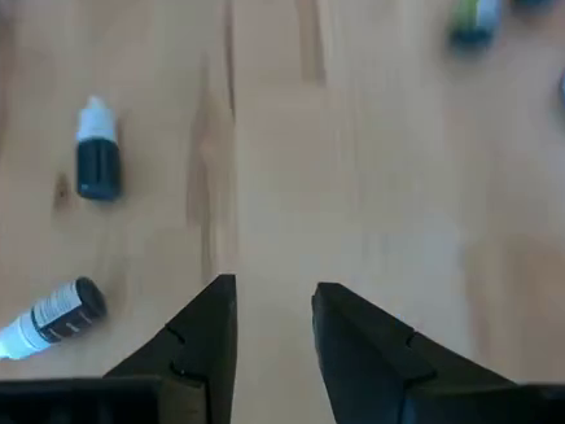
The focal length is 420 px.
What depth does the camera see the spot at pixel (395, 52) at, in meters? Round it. 0.20 meters
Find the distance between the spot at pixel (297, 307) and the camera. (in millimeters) 170 millimeters
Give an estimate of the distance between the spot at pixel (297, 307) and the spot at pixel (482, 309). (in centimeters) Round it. 7 centimeters
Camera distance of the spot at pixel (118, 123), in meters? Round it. 0.20 meters
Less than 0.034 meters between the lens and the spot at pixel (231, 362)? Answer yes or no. No
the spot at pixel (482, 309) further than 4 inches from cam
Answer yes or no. Yes
